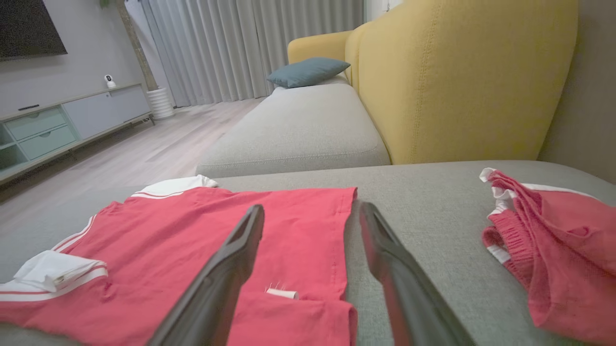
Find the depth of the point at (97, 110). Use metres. 2.16
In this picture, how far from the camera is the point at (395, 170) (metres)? 0.42
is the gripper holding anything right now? no, it looks empty
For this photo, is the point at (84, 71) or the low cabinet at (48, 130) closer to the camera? low cabinet at (48, 130)
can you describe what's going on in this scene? it's a living room seen from a sofa with grey cushions and a yellow backrest, with red and white clothing lying on it. a dark two-fingered gripper is open over the clothing. in the background there's a low cabinet, a wall-mounted screen, a white plant pot and grey curtains.
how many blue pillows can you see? just one
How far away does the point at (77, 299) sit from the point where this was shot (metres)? 0.24
